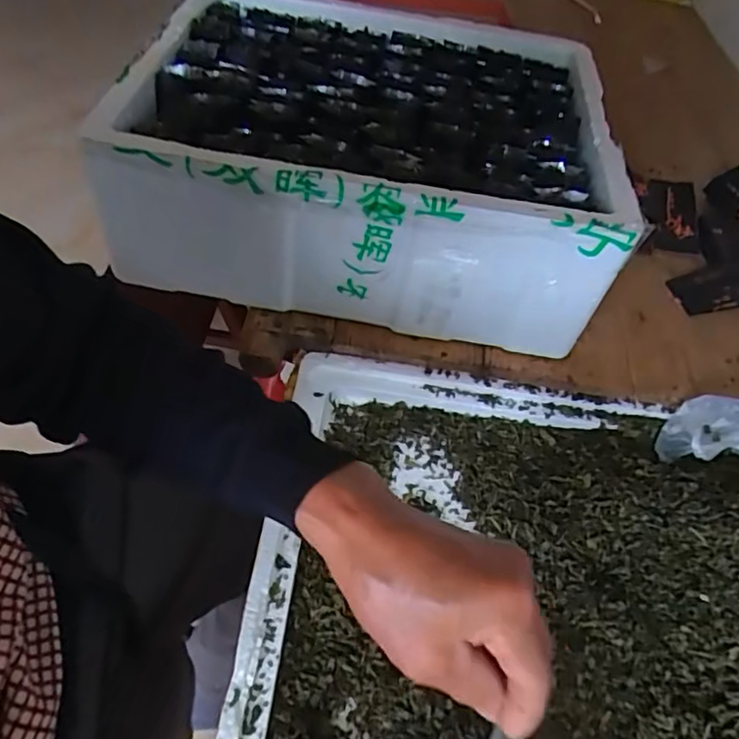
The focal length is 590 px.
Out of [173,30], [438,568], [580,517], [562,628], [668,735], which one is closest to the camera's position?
[438,568]

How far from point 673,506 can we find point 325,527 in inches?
13.83

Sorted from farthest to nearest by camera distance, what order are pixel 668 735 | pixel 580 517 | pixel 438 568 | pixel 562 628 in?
1. pixel 580 517
2. pixel 562 628
3. pixel 668 735
4. pixel 438 568

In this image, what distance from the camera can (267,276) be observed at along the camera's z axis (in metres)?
0.545

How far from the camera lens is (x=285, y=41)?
626mm

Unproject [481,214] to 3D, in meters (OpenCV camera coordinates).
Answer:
(0.089, -0.125, 0.473)

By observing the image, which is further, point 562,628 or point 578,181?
point 578,181

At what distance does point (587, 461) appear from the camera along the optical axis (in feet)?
1.850

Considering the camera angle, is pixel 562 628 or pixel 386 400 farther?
pixel 386 400

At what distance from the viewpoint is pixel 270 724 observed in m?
0.414

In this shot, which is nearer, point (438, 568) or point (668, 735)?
point (438, 568)

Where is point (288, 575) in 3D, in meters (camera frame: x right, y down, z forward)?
(-0.064, 0.161, 0.469)

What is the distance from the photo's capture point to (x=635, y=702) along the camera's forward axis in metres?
0.442

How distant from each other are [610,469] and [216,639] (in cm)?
50.3

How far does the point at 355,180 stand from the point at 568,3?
1080 millimetres

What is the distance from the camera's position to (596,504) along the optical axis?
529 millimetres

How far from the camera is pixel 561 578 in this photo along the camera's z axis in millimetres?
494

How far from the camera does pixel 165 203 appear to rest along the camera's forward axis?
0.488 meters

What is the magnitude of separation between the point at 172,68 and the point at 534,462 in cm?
51.5

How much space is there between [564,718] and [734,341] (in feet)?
1.416

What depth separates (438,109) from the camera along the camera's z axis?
59.2 cm

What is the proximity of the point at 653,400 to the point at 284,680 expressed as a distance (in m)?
0.427

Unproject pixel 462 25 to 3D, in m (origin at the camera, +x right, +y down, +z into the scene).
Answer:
(0.107, -0.395, 0.672)
